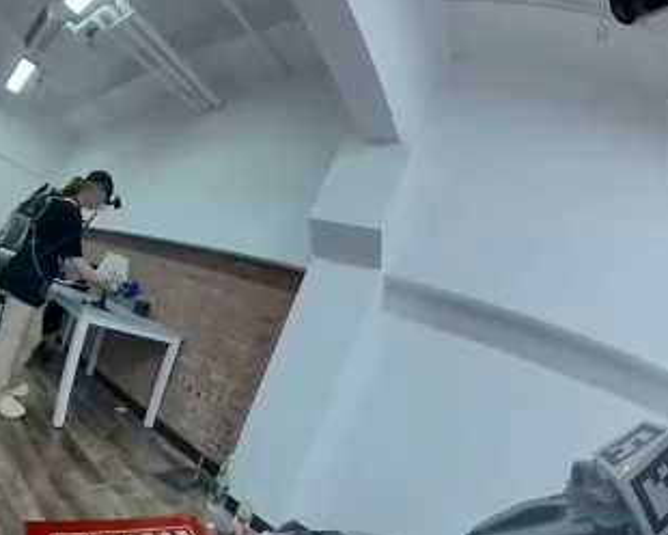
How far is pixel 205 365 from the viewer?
81.44 inches

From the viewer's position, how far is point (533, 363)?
1363mm

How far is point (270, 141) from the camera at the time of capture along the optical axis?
253.0 cm

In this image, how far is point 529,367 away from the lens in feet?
4.46

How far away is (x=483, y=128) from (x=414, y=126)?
1.293 feet

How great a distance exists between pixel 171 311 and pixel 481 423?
2296mm

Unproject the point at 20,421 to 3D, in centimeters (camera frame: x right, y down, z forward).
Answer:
(-180.0, 73.2, 125.6)

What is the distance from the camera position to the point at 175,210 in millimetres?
2697

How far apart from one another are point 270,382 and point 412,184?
1267 mm

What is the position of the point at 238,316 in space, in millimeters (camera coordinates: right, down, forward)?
(-640, 305, 2129)

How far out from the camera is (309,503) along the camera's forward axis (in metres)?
1.40

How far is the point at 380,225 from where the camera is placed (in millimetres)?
1571

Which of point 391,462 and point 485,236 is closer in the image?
point 391,462

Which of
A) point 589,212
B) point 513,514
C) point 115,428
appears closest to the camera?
point 513,514

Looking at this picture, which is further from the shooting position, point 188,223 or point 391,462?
point 188,223

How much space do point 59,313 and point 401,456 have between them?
120.80 inches

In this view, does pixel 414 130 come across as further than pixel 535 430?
Yes

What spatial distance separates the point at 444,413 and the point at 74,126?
672.7cm

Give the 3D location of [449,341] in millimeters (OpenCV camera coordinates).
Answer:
(571, 344, 1549)

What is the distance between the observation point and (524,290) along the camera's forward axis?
139.0 centimetres

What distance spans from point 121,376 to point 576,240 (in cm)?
326.7

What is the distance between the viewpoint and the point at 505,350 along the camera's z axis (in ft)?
4.71

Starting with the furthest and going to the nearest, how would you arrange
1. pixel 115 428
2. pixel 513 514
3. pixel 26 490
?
pixel 115 428
pixel 26 490
pixel 513 514
